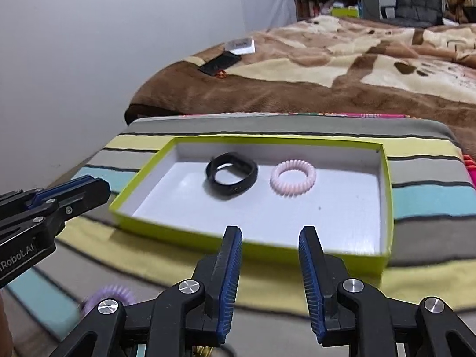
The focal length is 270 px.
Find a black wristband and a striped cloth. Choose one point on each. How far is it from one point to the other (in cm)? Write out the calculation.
Black wristband: at (247, 166), depth ≈ 31.6 cm
Striped cloth: at (444, 249), depth ≈ 19.5 cm
Offset across the image ≈ 19.6 cm
Depth offset = 31.6 − 19.5 = 12.1 cm
Straight-line distance = √(offset across the image² + depth offset²) = √(19.6² + 12.1²) = 23.0 cm
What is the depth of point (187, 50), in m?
1.658
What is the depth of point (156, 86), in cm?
82.6
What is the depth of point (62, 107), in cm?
114.7
